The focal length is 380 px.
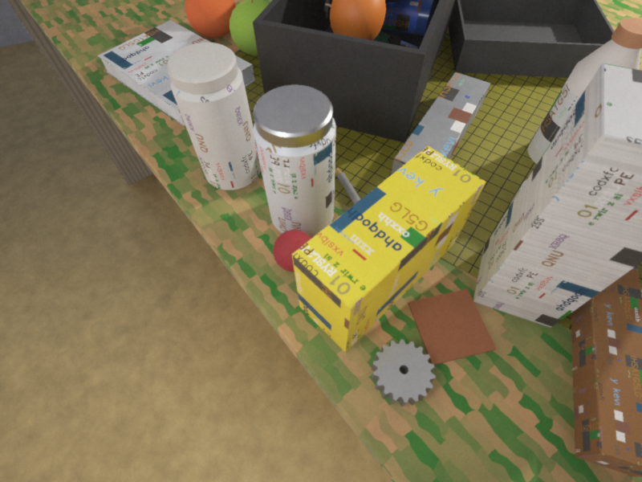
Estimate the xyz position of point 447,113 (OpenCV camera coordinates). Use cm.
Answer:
(15.7, -15.8, 47.0)

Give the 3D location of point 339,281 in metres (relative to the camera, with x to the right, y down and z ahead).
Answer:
(0.013, 0.029, 0.274)

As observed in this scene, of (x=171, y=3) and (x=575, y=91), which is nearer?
(x=575, y=91)

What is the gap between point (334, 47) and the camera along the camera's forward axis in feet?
1.394

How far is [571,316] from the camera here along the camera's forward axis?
36.0cm

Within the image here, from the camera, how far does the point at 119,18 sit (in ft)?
2.237

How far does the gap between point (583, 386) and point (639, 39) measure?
0.311 m

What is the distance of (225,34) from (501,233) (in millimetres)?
547

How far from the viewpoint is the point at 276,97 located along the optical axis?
0.319m

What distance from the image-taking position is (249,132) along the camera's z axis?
40.5cm

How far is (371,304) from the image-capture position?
30.0 cm

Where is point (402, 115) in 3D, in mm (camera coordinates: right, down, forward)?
(100, -153, 463)

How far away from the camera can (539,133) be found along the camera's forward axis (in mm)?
456

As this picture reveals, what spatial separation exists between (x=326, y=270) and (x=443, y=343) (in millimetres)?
147

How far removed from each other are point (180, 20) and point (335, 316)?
643 millimetres

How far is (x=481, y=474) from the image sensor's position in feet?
0.965

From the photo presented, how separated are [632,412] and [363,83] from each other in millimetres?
399

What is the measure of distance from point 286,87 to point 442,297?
0.244m

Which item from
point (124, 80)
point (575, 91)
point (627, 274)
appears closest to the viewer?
point (627, 274)

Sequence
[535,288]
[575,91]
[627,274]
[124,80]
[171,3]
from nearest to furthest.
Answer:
[535,288] < [627,274] < [575,91] < [124,80] < [171,3]

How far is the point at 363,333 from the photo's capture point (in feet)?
1.152

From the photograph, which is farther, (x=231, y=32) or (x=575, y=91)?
(x=231, y=32)

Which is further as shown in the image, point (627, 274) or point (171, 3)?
point (171, 3)
